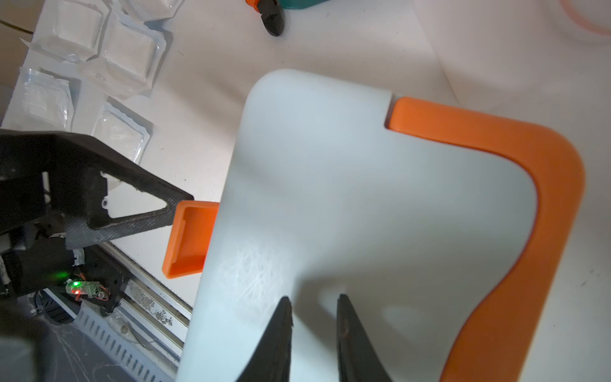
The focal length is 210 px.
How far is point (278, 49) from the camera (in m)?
0.26
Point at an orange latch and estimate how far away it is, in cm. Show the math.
Location: (188, 238)
Endpoints: (181, 276), (199, 201)
Apparent size = √((199 − 181)² + (276 − 201)²) = 77 px
Actual size ≈ 5.4 cm
Distance = focal length × actual size ÷ apparent size = 210 × 5.4 ÷ 77 = 14.7 cm
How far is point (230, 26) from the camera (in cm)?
27.5
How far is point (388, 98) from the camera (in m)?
0.10
